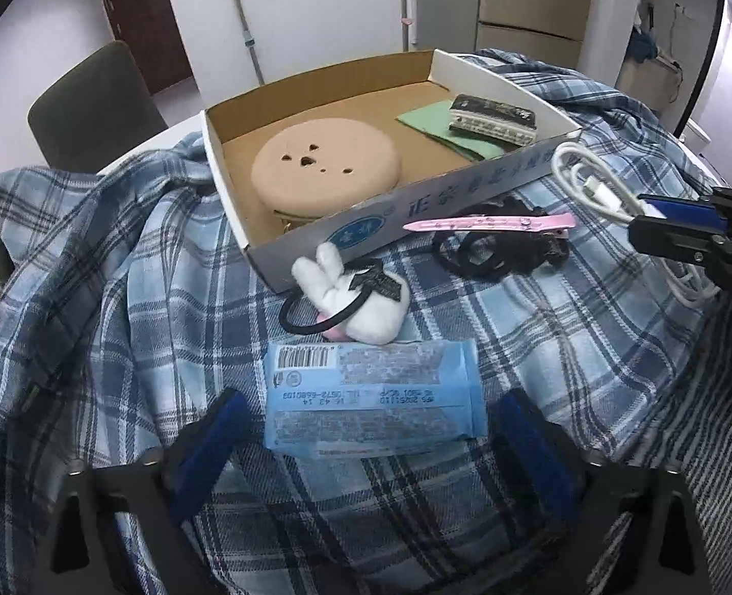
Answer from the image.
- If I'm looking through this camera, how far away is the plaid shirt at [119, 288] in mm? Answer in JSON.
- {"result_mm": 140}
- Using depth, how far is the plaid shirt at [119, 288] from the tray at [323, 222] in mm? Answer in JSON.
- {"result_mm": 129}
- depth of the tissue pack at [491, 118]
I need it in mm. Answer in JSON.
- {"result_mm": 180}
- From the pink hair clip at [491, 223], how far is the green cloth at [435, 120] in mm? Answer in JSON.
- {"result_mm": 141}
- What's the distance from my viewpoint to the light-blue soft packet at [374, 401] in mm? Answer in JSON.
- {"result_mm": 101}
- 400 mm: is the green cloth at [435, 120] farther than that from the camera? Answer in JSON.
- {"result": false}
